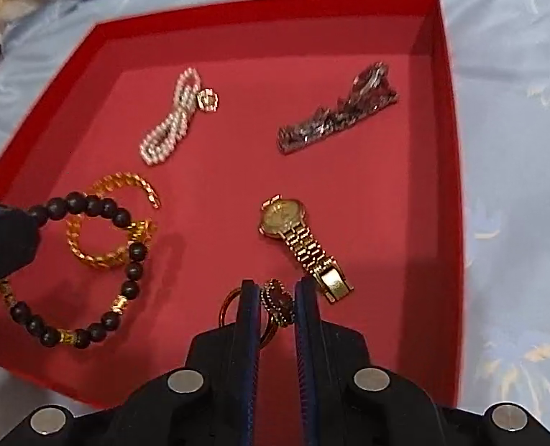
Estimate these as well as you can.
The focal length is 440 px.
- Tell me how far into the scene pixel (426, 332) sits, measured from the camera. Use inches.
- approx. 6.8 in
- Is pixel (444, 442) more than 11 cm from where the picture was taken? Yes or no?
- no
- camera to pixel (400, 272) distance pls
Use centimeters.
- approx. 19.0 cm
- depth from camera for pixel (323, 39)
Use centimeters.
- approx. 26.7 cm
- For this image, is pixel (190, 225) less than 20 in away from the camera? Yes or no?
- yes
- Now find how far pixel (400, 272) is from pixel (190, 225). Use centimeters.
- approx. 10.9 cm
